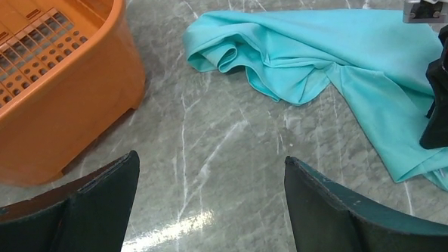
Query: To place the teal cloth at <375, 57> at the basket at <63, 72>, which direction across the image would it travel, left or right?
Result: left
Query: With the camera as the reference point, is the basket at <63, 72> farther or closer than the teal cloth at <375, 57>?
Result: closer
